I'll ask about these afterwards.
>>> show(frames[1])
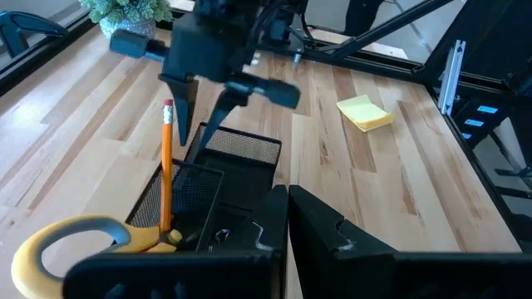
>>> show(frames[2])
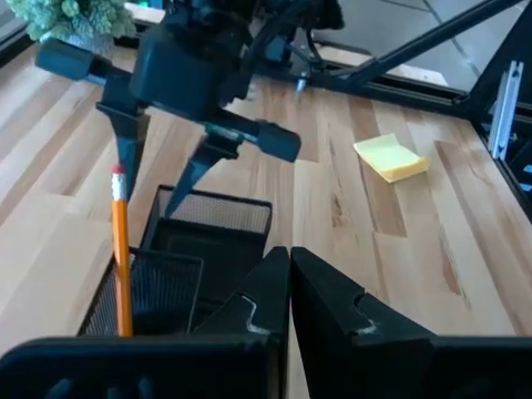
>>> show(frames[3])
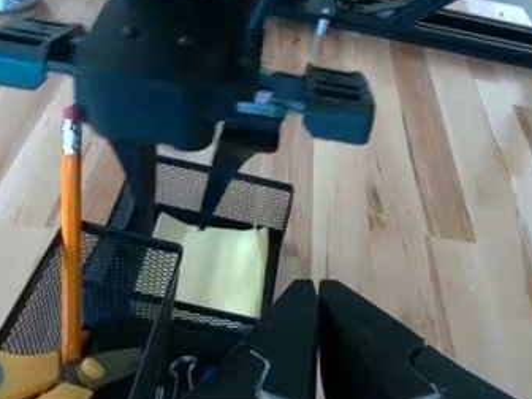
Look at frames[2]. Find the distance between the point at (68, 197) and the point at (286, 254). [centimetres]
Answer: 33.1 cm
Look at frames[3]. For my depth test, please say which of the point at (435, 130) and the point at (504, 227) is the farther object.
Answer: the point at (435, 130)
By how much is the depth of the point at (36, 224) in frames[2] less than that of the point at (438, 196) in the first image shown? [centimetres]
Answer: 6.7 cm
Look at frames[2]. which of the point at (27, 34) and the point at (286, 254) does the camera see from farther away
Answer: the point at (27, 34)
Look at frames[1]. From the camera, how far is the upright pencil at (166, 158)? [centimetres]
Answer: 21.7 cm
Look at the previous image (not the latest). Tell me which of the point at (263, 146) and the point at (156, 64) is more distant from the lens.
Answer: the point at (263, 146)
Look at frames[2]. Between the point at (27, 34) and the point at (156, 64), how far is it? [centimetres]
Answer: 45.1 cm
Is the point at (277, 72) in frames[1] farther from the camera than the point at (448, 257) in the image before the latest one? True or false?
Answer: true
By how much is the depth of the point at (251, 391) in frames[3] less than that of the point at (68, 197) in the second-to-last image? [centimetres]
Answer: 29.8 cm
